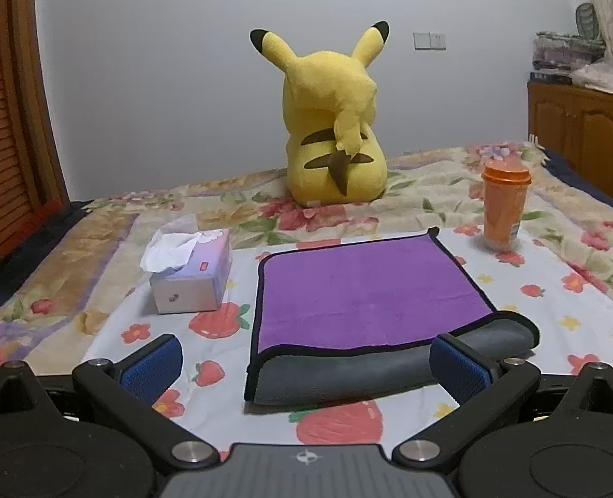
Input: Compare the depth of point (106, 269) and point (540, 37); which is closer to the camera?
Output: point (106, 269)
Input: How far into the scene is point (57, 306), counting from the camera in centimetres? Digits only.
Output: 53.8
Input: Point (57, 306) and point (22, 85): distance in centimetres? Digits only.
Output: 64.3
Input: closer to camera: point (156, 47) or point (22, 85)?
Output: point (22, 85)
